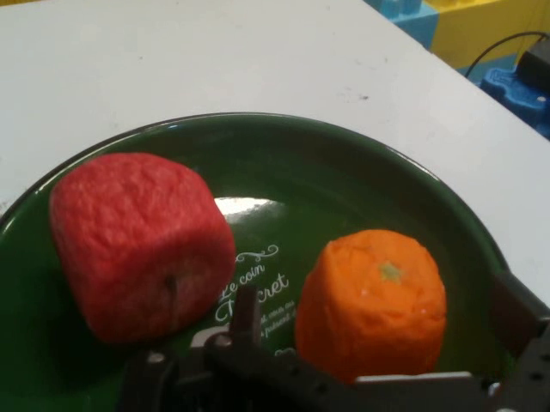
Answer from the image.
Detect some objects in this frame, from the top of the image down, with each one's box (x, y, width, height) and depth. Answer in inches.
yellow and blue box: [365, 0, 185, 82], 44.0 in
blue plastic object: [480, 69, 70, 70], 30.1 in
dark green plate: [0, 114, 508, 298], 11.4 in
red toy apple: [50, 153, 185, 190], 7.2 in
orange toy fruit: [295, 230, 151, 153], 7.2 in

